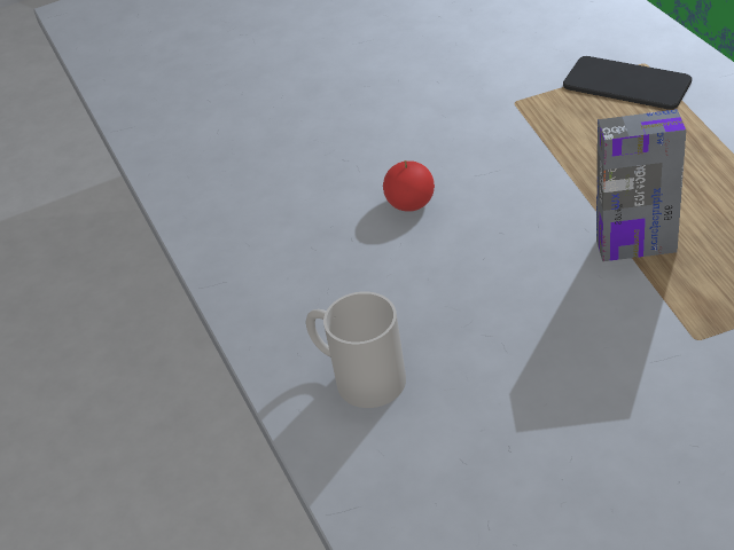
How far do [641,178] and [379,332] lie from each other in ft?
1.09

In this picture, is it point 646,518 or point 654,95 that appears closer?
point 646,518

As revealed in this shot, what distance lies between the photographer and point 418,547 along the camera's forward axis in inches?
43.92

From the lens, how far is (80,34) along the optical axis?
6.194ft

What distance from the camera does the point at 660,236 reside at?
1.34 m

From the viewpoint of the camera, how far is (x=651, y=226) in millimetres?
1330

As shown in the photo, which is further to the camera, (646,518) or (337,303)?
(337,303)

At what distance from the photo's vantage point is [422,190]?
1436mm

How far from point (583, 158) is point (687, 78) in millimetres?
212

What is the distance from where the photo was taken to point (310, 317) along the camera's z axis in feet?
4.10

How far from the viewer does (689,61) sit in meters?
1.63

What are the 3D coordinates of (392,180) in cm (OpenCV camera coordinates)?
(3.1, -11.5, 143.9)

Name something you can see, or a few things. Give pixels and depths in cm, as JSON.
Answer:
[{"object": "mug", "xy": [362, 362], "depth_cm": 119.9}, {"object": "box", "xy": [639, 185], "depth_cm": 128.8}, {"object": "phone", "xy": [627, 81], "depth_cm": 160.0}]

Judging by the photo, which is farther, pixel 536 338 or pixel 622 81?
pixel 622 81

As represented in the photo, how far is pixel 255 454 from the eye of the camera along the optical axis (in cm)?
230.6

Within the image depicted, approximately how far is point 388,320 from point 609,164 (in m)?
0.29

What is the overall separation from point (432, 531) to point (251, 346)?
32.8cm

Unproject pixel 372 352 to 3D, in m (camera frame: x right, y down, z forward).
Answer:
(0.005, 0.078, 1.191)
